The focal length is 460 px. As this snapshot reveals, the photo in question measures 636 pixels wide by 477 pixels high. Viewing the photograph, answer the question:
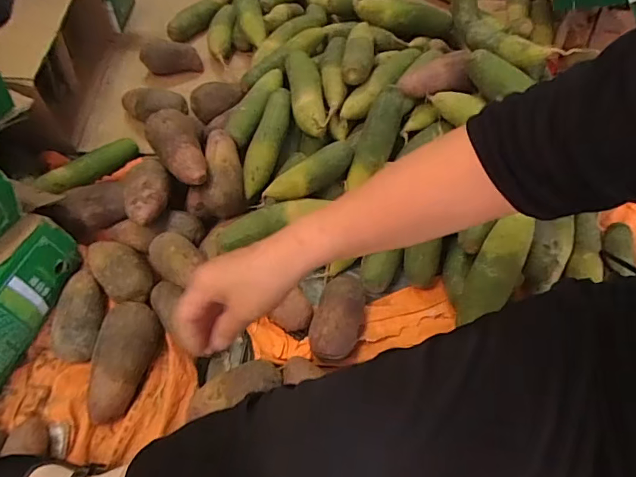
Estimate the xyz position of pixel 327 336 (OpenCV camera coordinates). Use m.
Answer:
(0.013, 0.140, 0.652)

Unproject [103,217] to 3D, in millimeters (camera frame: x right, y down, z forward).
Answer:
(-370, -36, 789)

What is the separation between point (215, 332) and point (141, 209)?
0.36 m

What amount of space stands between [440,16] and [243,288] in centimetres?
81.9

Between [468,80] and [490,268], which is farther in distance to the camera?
[468,80]

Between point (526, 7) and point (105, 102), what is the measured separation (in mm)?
1059

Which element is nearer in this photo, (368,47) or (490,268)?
(490,268)

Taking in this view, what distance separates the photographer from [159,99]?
898mm

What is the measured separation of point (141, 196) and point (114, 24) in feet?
2.10

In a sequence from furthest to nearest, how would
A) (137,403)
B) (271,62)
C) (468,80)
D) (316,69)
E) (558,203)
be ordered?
(271,62)
(316,69)
(468,80)
(137,403)
(558,203)

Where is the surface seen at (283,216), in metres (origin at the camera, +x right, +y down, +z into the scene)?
(-0.054, -0.035, 0.714)

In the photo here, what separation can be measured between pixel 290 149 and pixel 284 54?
240mm

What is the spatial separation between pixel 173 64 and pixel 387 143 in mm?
577

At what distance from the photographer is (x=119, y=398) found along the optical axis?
2.072 feet

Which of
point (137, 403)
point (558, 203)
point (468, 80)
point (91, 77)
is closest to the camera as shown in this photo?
point (558, 203)

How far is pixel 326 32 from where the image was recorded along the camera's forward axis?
96.4 centimetres

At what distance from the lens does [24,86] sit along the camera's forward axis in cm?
76.7

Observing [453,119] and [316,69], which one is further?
[316,69]

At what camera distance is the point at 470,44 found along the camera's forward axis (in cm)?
79.6

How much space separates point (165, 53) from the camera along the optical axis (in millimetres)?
1016

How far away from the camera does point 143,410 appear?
0.64 metres

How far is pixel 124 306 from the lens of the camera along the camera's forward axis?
2.175 ft

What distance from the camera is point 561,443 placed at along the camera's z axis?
32.7cm
